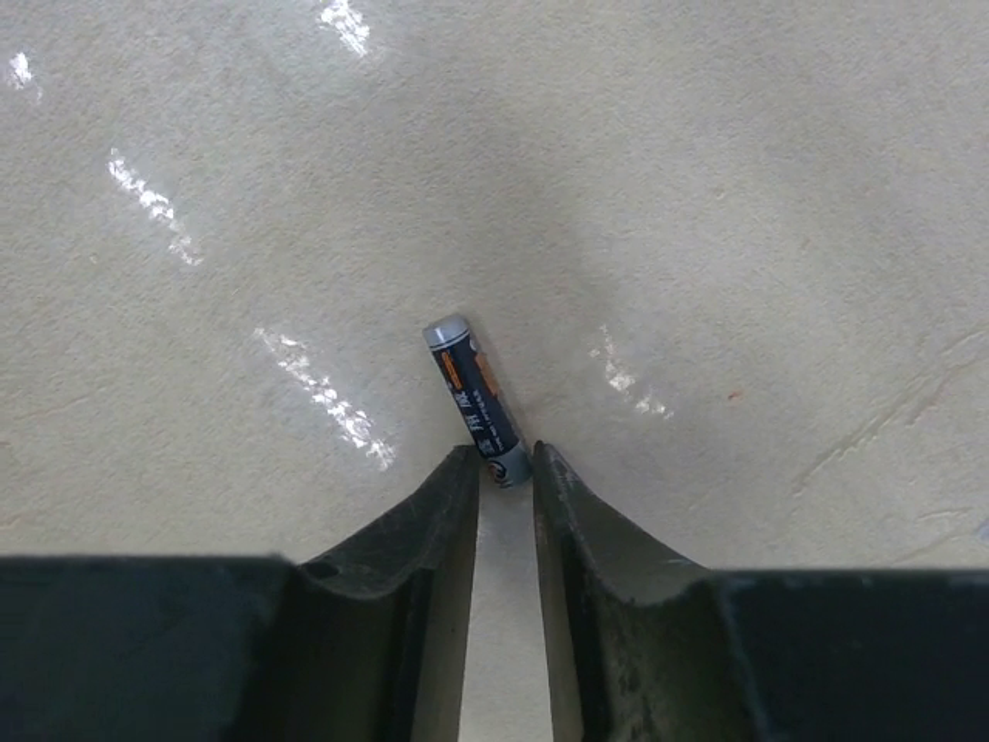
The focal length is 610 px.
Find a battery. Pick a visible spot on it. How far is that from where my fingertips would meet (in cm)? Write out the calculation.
Where the fingertips would meet: at (501, 453), depth ~ 14.9 cm
Battery: at (465, 370), depth ~ 13.9 cm
Ahead = object depth - fingertip depth = 13.9 - 14.9 = -1.0 cm
Right of the fingertips ~ -0.8 cm
Down from the fingertips ~ -2.0 cm
Straight-line distance = sqrt(ahead**2 + right**2 + down**2) = sqrt((-1.0)**2 + (-0.8)**2 + (-2.0)**2) = 2.4 cm
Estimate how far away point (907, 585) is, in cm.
3.3
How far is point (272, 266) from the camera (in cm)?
13.7
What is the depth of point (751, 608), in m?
0.032
